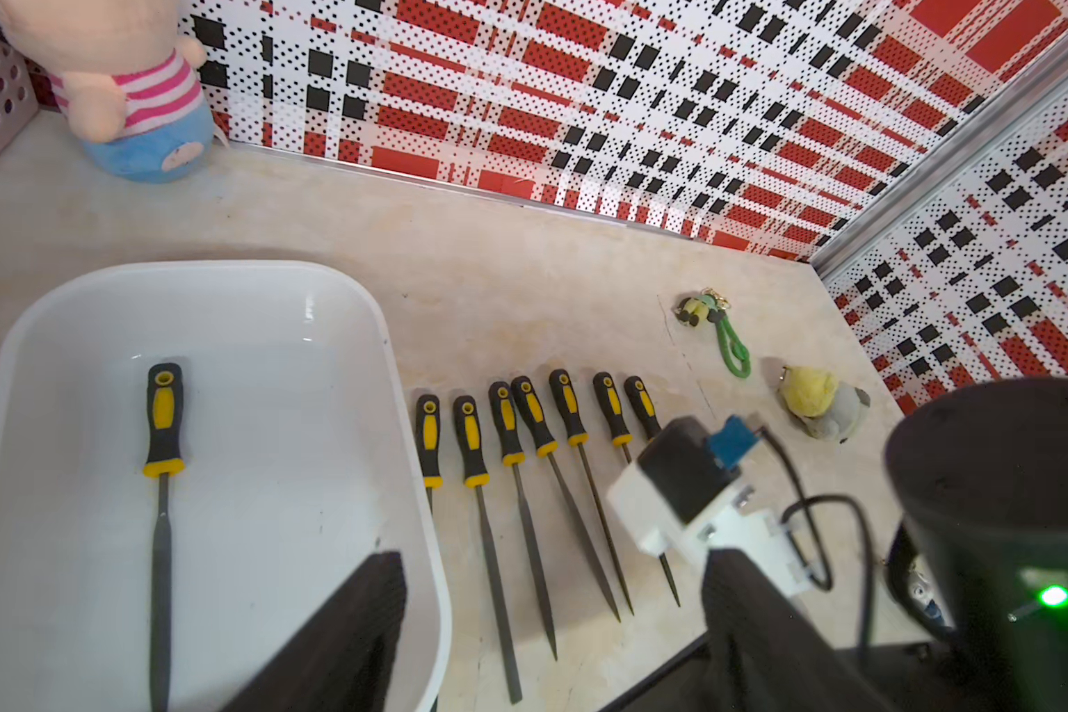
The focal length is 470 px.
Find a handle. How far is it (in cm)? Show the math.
Position in the image: (163, 376)
Opposite edges: (163, 363), (163, 474)
Size in pixels = 474 - 363 = 111 px
Physical size: about 6.1 cm
Depth = focal length * physical size / size in pixels = 470 * 6.1 / 111 = 25.8 cm
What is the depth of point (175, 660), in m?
0.22
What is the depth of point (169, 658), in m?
0.22
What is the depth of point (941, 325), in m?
0.67
